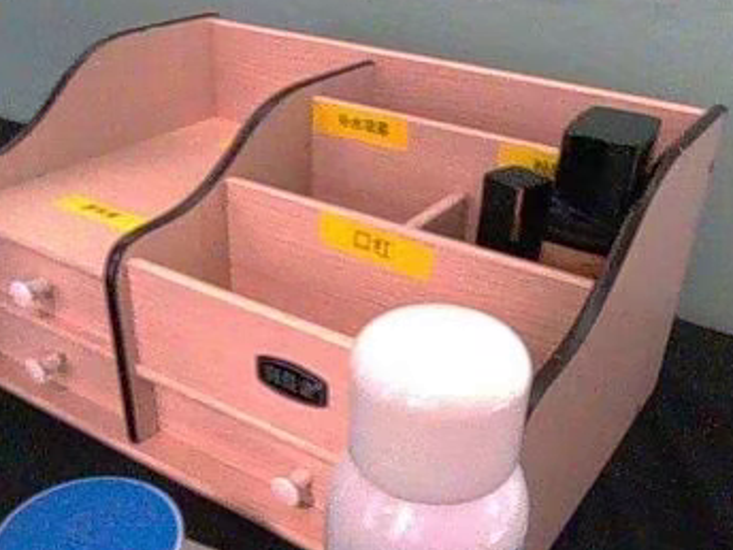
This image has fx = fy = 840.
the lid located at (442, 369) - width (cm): 3.3
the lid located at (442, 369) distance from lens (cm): 15.5
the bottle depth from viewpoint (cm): 16.3
